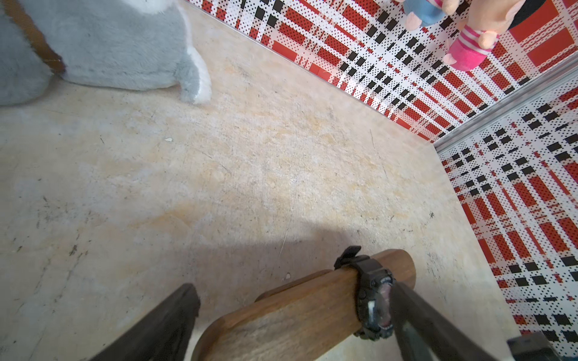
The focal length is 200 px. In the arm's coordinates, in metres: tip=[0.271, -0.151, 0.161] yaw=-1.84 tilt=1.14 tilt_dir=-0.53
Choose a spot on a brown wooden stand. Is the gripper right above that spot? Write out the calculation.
Brown wooden stand: at (299, 319)
Where the gripper would land: (243, 305)
Offset right in the picture ≈ 0.044 m
Offset up in the picture ≈ -0.008 m
Picture right, in the arm's axes = (cos(yaw), sin(yaw)) = (cos(-1.84), sin(-1.84)) = (-0.266, -0.964)
Picture up, in the arm's axes = (-sin(yaw), cos(yaw)) = (0.964, -0.266)
Move = offset right × picture right + offset up × picture up = 0.044 × (-0.266, -0.964) + (-0.008) × (0.964, -0.266) = (-0.019, -0.040) m
Target = tip + move = (0.271, -0.151) + (-0.019, -0.040) = (0.252, -0.191) m
Length of the move = √((-0.019)² + (-0.040)²) = 0.044 m
Lined up (within 0.02 m)? 0.044 ≥ 0.02, so no
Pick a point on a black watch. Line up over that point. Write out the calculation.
Black watch: at (376, 279)
Where the gripper would land: (243, 305)
Offset right in the picture ≈ 0.117 m
Offset up in the picture ≈ 0.022 m
Picture right, in the arm's axes = (cos(yaw), sin(yaw)) = (cos(-1.84), sin(-1.84)) = (-0.266, -0.964)
Picture up, in the arm's axes = (-sin(yaw), cos(yaw)) = (0.964, -0.266)
Move = offset right × picture right + offset up × picture up = 0.117 × (-0.266, -0.964) + 0.022 × (0.964, -0.266) = (-0.010, -0.119) m
Target = tip + move = (0.271, -0.151) + (-0.010, -0.119) = (0.261, -0.270) m
Length of the move = √((-0.010)² + (-0.119)²) = 0.119 m
Lined up before the move (within 0.02 m)? 0.119 ≥ 0.02, so no
